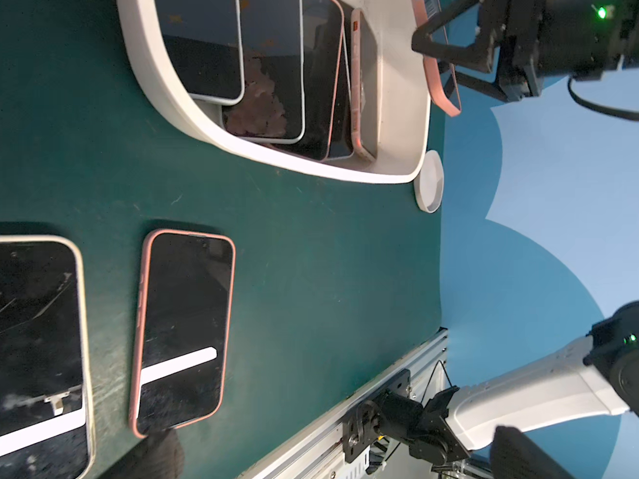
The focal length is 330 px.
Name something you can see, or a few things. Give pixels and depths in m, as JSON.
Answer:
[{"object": "pink-cased phone", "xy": [439, 83], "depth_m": 0.279}]

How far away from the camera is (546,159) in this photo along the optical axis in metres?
0.590

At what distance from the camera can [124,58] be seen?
9.11 inches

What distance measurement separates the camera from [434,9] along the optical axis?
314 mm

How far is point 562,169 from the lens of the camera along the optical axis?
1.897 feet

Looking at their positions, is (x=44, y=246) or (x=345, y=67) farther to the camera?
(x=345, y=67)

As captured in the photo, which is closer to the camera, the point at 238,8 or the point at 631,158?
the point at 238,8

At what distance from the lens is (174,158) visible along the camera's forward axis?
0.261m

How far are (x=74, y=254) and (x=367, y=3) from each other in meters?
0.418

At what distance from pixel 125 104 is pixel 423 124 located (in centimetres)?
32.7

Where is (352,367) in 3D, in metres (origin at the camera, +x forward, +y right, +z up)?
(0.467, 0.049, -0.174)

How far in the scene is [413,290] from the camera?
602 millimetres

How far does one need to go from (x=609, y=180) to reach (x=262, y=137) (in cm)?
61.3

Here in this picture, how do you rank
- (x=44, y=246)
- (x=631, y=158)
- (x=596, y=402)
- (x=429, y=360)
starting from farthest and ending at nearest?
(x=429, y=360), (x=631, y=158), (x=596, y=402), (x=44, y=246)

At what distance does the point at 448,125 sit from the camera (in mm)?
683

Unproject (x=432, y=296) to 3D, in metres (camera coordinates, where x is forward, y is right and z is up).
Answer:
(0.669, 0.238, -0.113)

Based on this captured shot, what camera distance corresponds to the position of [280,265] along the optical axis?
348 millimetres

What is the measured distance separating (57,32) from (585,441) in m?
0.915
